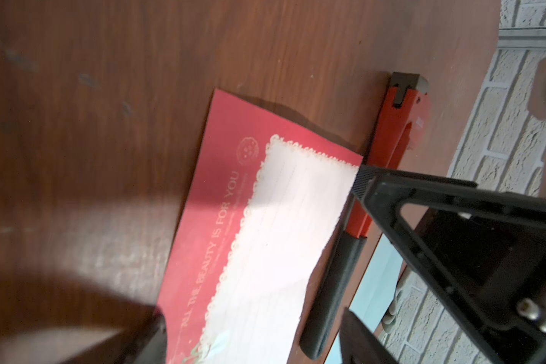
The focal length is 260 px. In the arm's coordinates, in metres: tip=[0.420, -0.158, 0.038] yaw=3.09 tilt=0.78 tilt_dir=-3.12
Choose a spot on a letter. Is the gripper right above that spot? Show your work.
Letter: pixel (272, 256)
Where the gripper would land: (210, 286)
Offset right in the picture ~ 0.038 m
Offset up in the picture ~ -0.007 m, ignoring height (the point only appears above the landing spot because of the viewpoint)
Picture right, in the arm's axes = (cos(yaw), sin(yaw)) = (cos(3.09), sin(3.09)) = (-0.999, 0.052)
Picture up, in the arm's axes = (-sin(yaw), cos(yaw)) = (-0.052, -0.999)
Move = offset right * picture right + offset up * picture up = 0.038 * (-0.999, 0.052) + (-0.007) * (-0.052, -0.999) = (-0.038, 0.009) m
New position = tip + move = (0.420, -0.158) + (-0.038, 0.009) = (0.382, -0.149) m
Length of the move = sqrt((-0.038)**2 + 0.009**2) = 0.039 m
Lined up (within 0.02 m)? 0.039 >= 0.02, so no
